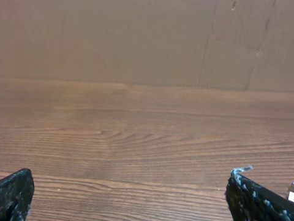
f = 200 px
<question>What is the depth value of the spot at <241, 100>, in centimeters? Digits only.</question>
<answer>56.1</answer>
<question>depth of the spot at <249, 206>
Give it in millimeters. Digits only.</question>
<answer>81</answer>
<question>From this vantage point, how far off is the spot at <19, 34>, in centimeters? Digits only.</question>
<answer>55.0</answer>
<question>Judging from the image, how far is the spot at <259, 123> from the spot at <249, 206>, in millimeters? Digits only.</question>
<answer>440</answer>
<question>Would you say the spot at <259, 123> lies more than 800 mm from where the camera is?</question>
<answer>No.</answer>
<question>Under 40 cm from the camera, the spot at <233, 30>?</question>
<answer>No.</answer>
